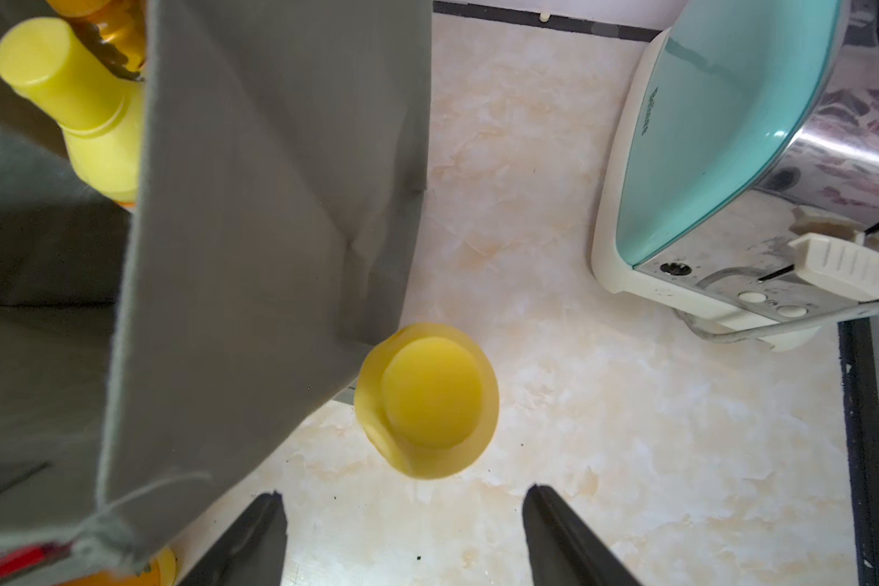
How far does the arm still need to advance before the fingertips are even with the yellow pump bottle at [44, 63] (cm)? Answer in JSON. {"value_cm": 9.0}
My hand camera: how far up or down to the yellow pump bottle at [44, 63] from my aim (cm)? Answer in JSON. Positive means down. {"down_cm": -9.9}
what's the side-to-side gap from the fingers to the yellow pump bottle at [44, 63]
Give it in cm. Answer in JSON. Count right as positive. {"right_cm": -13.0}
